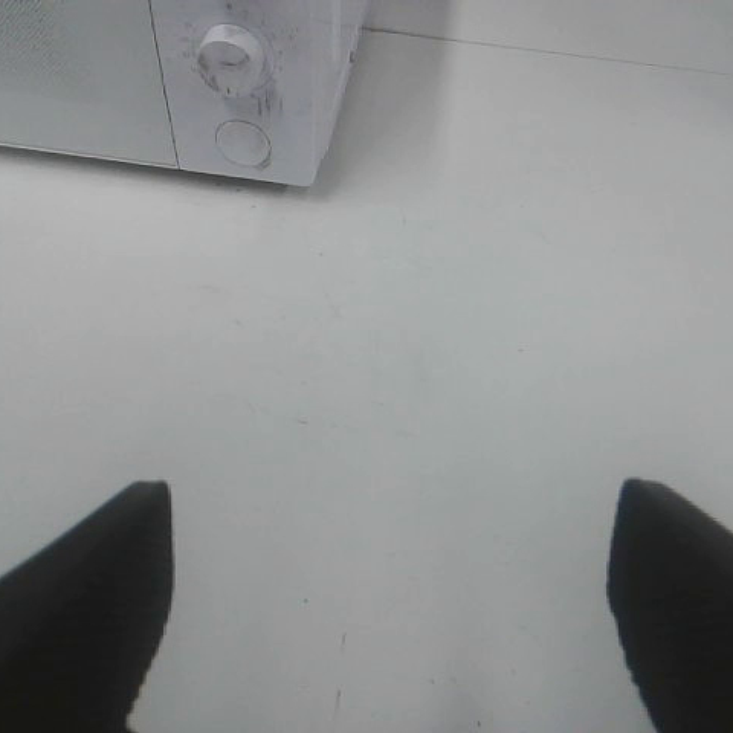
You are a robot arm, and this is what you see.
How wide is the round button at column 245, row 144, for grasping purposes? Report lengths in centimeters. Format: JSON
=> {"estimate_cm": 3.6}
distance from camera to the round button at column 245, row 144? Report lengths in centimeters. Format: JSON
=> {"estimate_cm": 49.5}
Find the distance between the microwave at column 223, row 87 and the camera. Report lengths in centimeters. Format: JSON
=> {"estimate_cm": 44.6}
